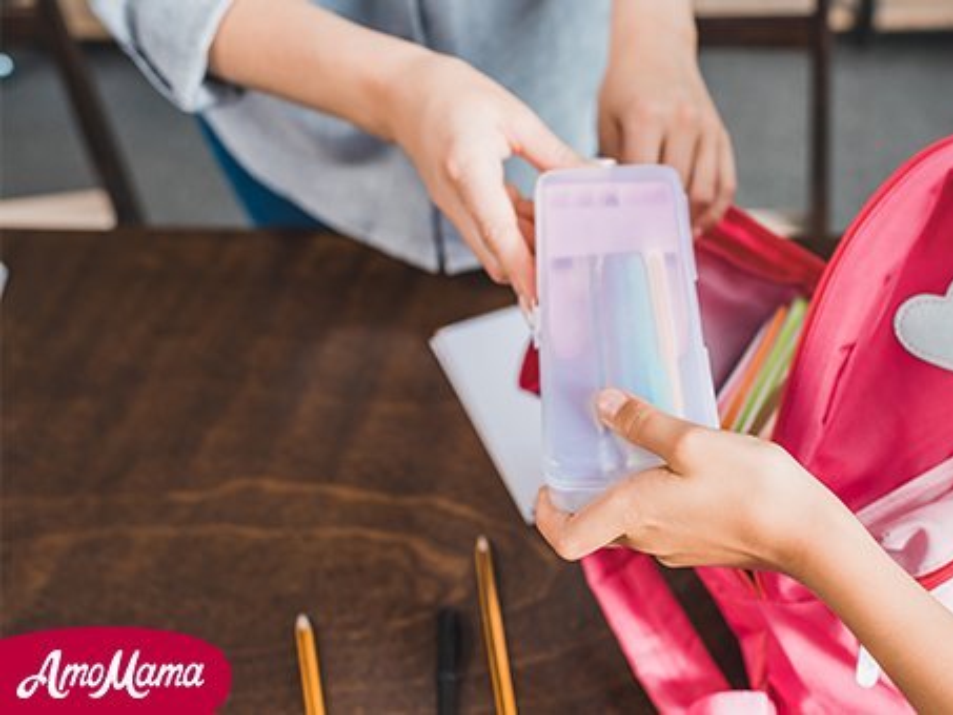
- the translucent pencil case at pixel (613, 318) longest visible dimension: 189 mm.
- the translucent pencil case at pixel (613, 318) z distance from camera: 1076 mm.
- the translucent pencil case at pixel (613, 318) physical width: 92 mm.
